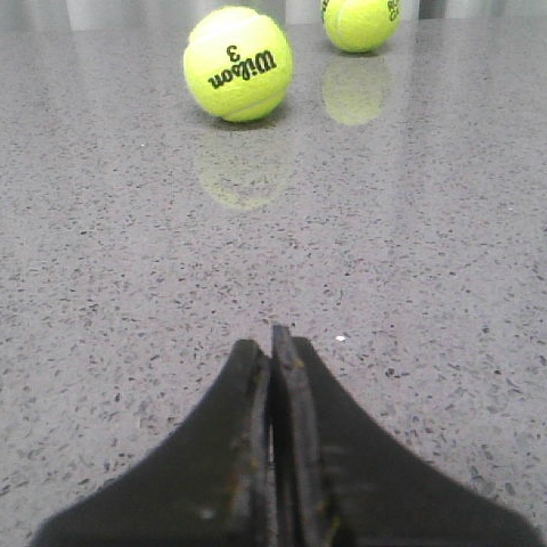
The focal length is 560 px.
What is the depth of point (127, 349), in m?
0.194
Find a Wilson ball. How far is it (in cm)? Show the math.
Position in the image: (237, 63)
Endpoints: (184, 64), (292, 64)
Size in the image = 292 − 184 = 108 px
Physical size ≈ 6.6 cm
Distance from the camera = focal length × physical size / size in the image = 560 × 6.6 / 108 = 34.2 cm
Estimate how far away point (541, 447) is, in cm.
15.6
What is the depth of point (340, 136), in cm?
34.4
